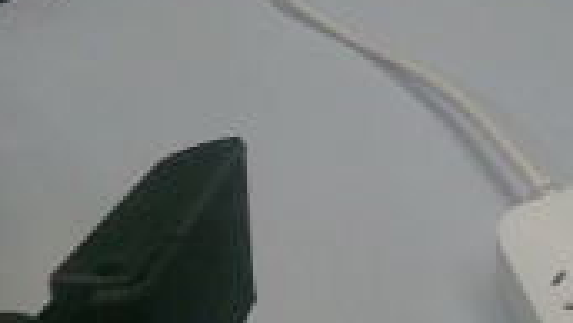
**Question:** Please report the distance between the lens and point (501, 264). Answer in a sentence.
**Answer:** The camera is 27.5 cm from point (501, 264).

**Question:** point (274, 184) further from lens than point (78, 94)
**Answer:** nope

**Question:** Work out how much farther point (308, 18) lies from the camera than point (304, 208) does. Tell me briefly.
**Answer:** Something like 11.5 cm.

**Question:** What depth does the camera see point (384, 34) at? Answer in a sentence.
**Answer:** The camera is 44.1 cm from point (384, 34).

